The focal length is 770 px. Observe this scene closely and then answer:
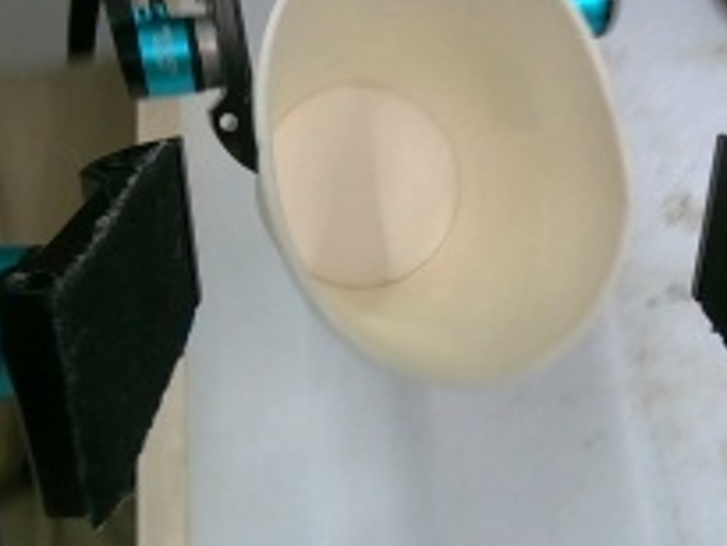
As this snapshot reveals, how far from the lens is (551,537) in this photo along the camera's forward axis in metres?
0.226

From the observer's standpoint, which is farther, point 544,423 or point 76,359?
point 544,423

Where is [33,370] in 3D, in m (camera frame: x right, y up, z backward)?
(-0.032, -0.009, -0.076)

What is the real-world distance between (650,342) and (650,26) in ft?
0.428

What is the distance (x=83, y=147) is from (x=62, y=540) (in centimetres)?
18.1

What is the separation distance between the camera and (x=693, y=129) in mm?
279

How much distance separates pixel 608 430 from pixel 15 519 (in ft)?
0.835

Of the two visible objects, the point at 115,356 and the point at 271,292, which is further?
the point at 271,292

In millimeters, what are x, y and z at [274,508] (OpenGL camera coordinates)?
(-26, -68, -228)

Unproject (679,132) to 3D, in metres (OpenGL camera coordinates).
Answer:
(0.116, 0.052, -0.278)

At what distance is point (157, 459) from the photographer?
0.769ft

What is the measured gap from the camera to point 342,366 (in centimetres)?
24.4

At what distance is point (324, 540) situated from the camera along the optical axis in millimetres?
225

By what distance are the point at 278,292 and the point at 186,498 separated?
0.068 metres

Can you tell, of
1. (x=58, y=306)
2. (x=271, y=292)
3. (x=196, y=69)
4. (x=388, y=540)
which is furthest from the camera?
(x=271, y=292)

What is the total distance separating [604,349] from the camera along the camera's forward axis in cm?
24.7

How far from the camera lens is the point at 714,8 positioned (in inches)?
11.79

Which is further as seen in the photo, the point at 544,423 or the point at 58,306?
the point at 544,423

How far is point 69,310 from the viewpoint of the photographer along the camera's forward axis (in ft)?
0.249

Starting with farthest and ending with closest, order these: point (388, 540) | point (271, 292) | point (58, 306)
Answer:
1. point (271, 292)
2. point (388, 540)
3. point (58, 306)

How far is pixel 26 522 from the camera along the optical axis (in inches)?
13.40

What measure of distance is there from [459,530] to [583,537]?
0.036 metres

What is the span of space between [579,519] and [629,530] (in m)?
0.015
